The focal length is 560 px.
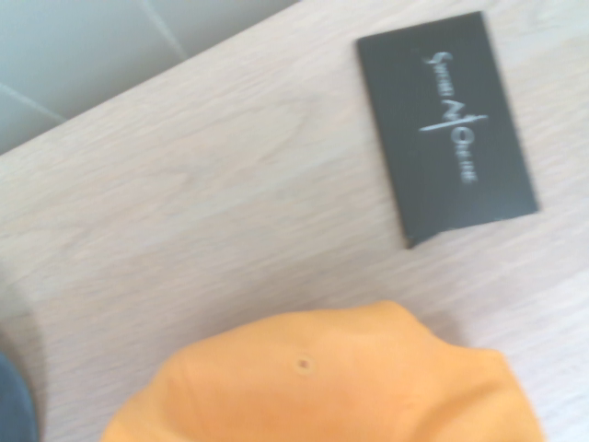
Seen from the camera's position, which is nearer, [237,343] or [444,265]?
[237,343]

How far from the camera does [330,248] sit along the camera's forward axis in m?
0.262

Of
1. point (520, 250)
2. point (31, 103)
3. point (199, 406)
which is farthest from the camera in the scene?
point (31, 103)

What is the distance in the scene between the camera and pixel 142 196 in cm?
27.0

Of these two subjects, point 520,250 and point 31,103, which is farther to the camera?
point 31,103

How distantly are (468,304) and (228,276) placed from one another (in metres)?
0.112

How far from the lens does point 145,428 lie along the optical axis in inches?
7.42

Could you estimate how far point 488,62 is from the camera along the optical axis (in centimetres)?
26.0

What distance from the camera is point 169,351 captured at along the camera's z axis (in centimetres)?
26.3

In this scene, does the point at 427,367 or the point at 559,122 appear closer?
the point at 427,367

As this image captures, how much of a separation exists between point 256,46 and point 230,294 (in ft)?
0.394

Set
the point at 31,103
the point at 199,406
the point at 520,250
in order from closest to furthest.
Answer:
the point at 199,406
the point at 520,250
the point at 31,103

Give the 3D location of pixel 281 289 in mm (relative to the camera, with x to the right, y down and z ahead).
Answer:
(-7, 35, 262)

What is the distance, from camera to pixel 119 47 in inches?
13.39

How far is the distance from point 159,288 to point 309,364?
0.094 metres

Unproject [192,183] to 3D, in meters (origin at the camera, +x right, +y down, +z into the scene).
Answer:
(-0.050, -0.016, 0.268)

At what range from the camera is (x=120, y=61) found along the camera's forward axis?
1.157 feet

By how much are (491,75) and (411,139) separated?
4.7 centimetres

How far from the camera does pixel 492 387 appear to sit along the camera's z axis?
208mm

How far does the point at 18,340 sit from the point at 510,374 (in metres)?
0.219

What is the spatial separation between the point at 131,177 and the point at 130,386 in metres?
0.099

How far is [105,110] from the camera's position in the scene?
0.274 m

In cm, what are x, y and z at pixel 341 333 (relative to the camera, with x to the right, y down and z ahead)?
(1.7, 4.4, 21.0)
